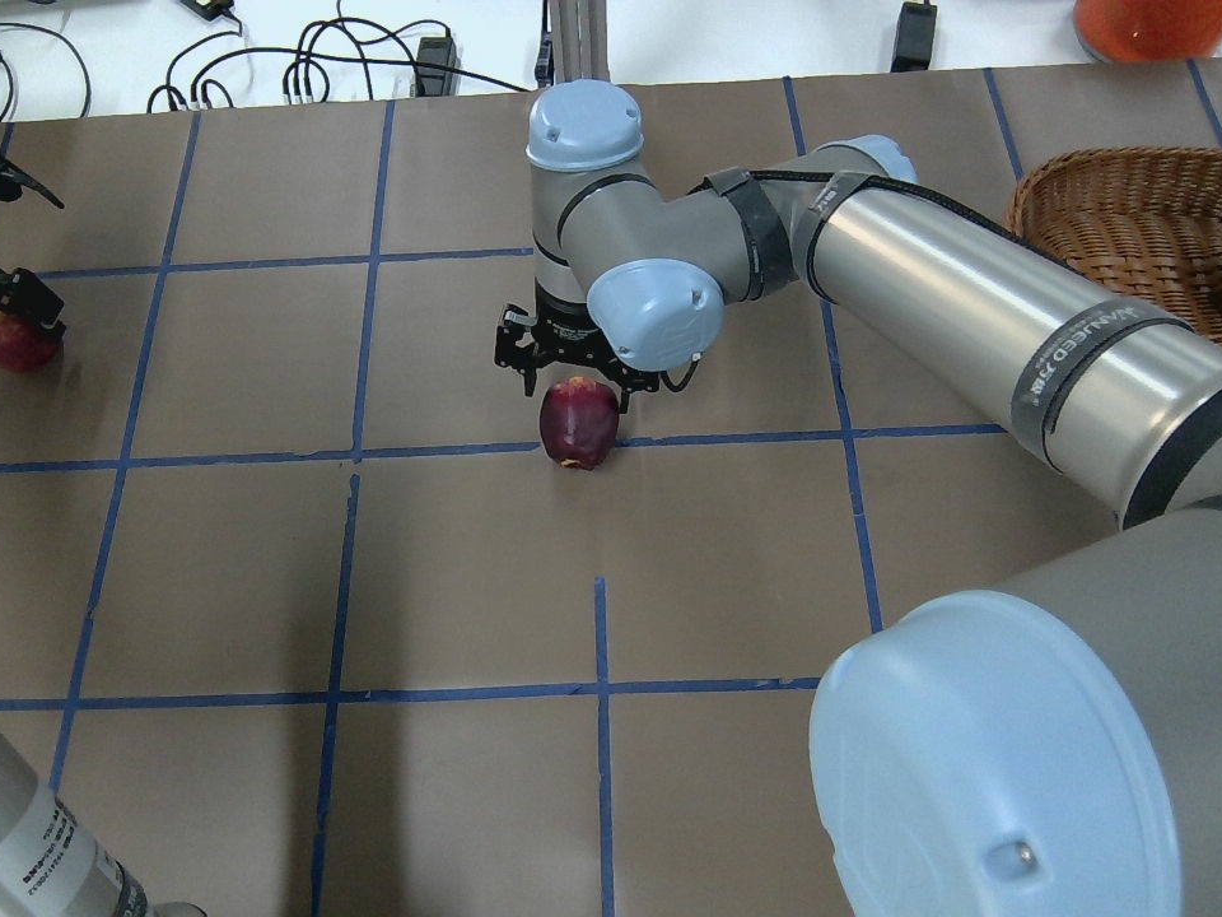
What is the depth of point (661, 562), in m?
0.831
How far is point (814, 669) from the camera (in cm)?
78.2
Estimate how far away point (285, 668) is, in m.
0.806
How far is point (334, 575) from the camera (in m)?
0.842
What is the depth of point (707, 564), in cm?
82.9
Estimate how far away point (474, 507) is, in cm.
86.6
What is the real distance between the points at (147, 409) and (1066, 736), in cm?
92.6
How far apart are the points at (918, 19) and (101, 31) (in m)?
1.153
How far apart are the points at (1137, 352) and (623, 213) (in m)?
0.301
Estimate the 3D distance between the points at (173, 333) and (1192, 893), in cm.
98.7
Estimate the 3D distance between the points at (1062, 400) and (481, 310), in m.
0.674
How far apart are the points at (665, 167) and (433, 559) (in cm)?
52.8
